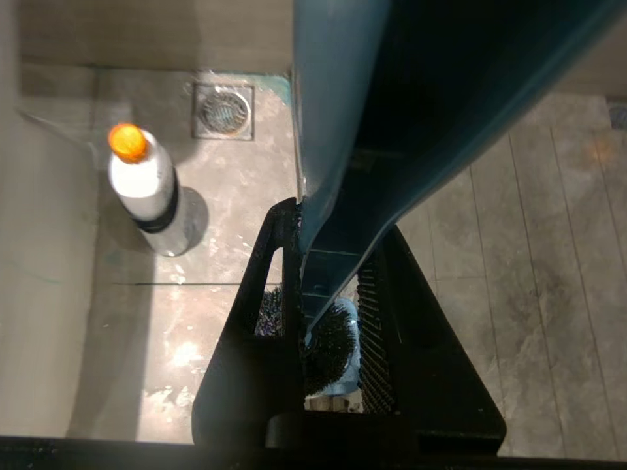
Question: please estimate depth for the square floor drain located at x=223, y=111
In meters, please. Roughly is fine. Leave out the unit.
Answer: 0.66

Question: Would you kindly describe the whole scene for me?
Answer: The view looks down at a wet, grey tiled floor, with a black gripper and a long blue object in front of dark bristles. A pale bottle with an orange cap stands on the left, near a square metal drain. Wood-look or striped tiles cover the floor on the right.

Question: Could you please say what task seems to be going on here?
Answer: Cleaning the floor with a brush

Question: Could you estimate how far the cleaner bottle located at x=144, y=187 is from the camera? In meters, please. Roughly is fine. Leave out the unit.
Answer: 0.39

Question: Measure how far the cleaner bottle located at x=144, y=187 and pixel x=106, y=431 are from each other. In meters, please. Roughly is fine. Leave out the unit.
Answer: 0.34

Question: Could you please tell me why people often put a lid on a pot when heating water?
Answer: A lid keeps heat and steam in, so the water boils sooner.

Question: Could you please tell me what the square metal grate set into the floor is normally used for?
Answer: It lets water on the floor drain away while catching larger debris.

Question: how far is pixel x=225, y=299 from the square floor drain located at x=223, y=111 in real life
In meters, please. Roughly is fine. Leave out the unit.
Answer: 0.30

